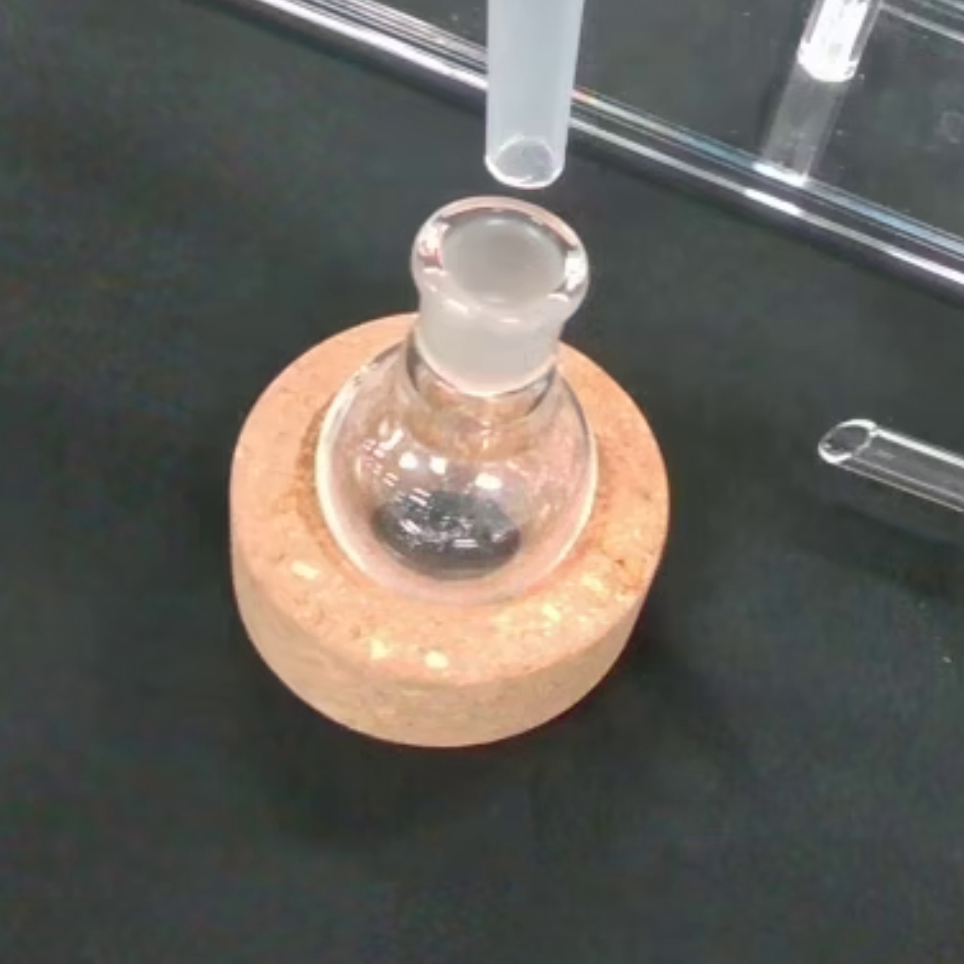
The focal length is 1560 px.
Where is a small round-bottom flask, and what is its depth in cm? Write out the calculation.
Location: (482, 425)
Endpoints: (333, 400), (579, 400)
Span in pixels = 579 − 333 = 246 px
Real span ≈ 4.3 cm
Distance = focal length × real span / span in pixels = 1560 × 4.3 / 246 = 27.3 cm
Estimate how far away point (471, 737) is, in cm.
27.9
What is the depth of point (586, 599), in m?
0.27
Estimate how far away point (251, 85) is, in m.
0.37
